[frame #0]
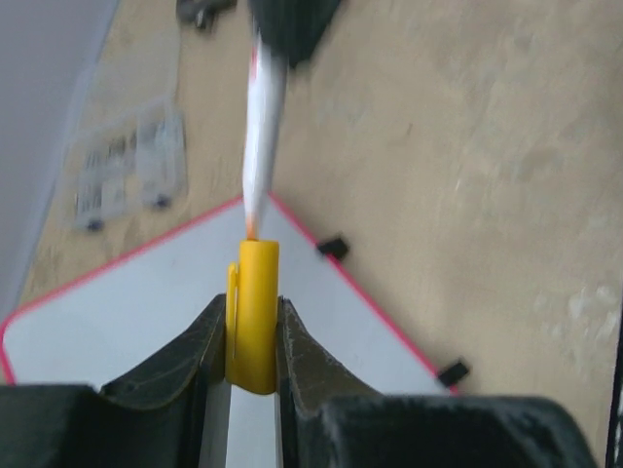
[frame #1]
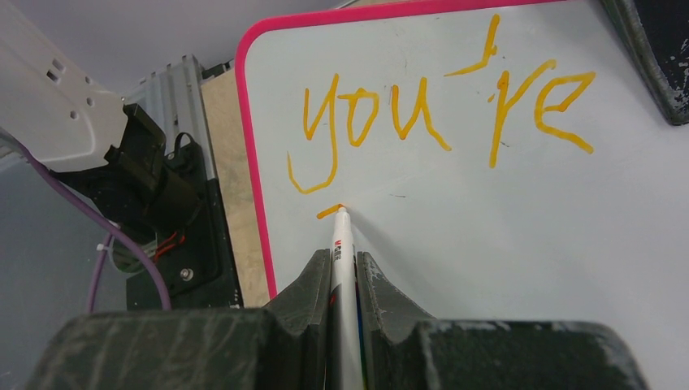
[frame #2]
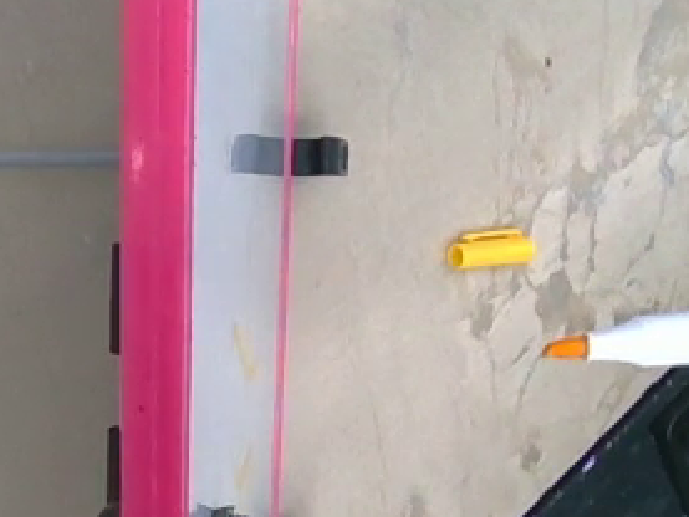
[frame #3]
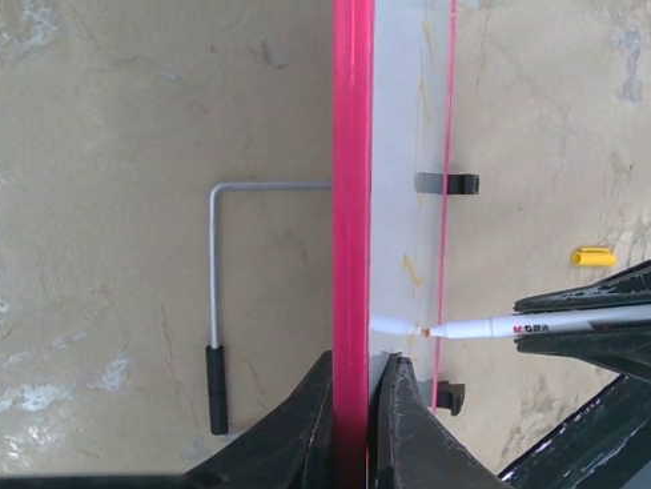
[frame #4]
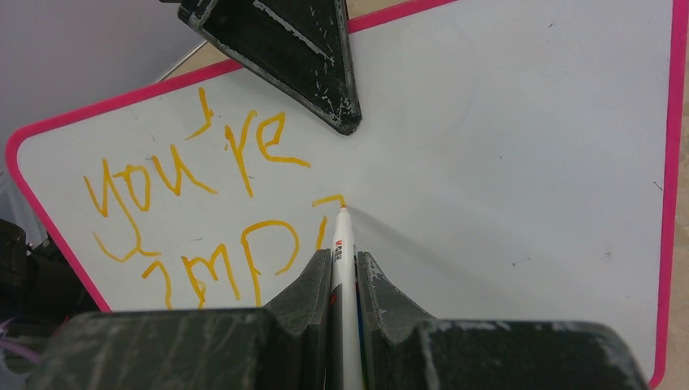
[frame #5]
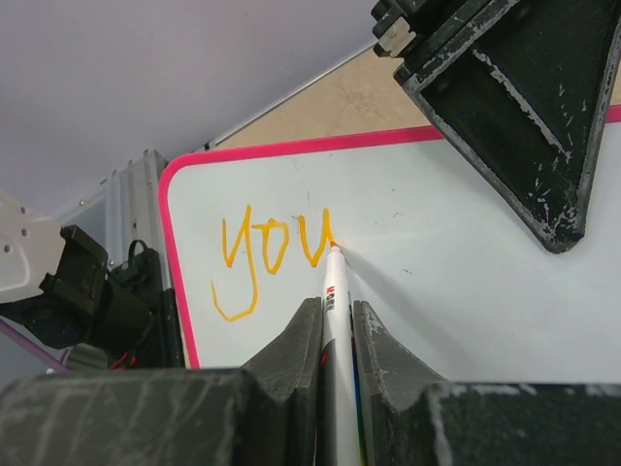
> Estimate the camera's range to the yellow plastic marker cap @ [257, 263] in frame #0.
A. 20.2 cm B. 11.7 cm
B
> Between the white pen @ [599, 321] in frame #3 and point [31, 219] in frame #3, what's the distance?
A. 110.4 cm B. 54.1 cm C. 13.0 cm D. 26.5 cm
D
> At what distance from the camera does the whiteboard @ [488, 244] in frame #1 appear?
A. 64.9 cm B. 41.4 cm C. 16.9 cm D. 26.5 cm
C
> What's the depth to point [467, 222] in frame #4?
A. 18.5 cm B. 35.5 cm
A
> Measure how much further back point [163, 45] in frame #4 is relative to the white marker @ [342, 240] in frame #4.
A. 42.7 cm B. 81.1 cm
A
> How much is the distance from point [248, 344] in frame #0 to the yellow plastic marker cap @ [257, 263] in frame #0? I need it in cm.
2.2 cm.
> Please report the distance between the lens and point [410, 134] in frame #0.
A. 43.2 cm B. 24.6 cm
A
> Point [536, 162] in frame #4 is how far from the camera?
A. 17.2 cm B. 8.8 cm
A
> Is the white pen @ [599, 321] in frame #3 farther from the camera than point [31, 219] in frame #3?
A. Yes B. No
B
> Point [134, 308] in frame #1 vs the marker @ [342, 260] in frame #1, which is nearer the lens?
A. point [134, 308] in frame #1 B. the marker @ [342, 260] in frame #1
B
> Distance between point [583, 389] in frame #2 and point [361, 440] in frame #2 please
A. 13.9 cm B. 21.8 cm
A
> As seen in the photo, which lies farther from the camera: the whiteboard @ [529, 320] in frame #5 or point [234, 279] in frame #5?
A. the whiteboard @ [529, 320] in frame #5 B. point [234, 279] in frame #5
B
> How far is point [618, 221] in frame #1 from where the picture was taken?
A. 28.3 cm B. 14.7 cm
B
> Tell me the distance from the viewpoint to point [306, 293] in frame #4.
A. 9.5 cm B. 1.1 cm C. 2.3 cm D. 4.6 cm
A
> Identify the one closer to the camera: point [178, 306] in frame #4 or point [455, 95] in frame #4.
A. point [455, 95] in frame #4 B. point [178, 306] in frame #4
A
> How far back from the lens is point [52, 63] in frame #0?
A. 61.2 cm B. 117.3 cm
A
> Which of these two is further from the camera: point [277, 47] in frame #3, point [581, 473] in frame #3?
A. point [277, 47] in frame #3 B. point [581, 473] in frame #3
B
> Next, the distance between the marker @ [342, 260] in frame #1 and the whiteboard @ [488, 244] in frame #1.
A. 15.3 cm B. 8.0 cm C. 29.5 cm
B
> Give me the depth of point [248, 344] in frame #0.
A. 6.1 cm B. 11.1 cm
B
